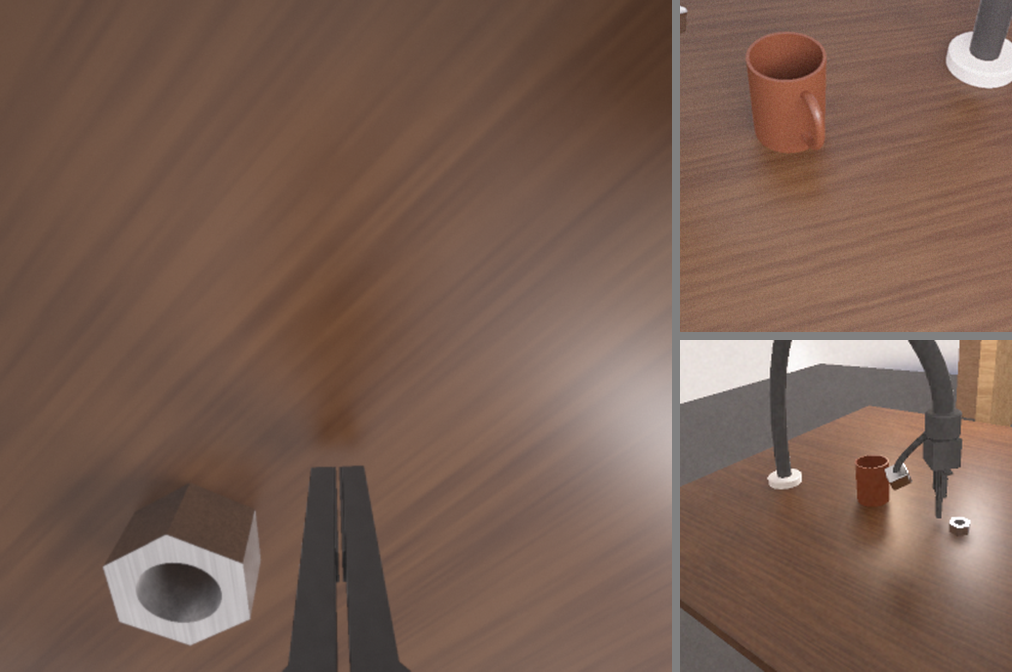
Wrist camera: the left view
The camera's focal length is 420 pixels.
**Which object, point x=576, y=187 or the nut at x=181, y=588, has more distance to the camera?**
nut at x=181, y=588

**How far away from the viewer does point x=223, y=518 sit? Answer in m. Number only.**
0.125

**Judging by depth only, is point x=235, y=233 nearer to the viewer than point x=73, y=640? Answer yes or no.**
yes

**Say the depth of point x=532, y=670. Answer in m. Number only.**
0.166

